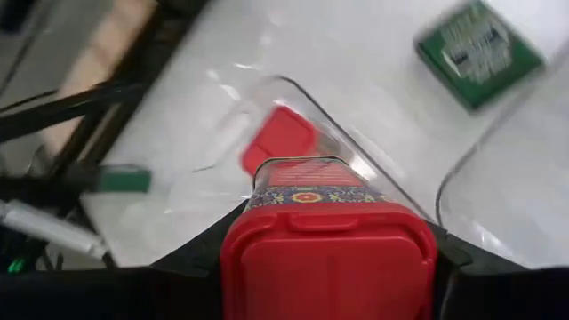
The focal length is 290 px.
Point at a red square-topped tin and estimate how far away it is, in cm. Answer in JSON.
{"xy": [329, 250], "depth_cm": 5.8}
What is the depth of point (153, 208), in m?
0.412
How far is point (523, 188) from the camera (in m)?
0.240
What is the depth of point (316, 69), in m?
0.326
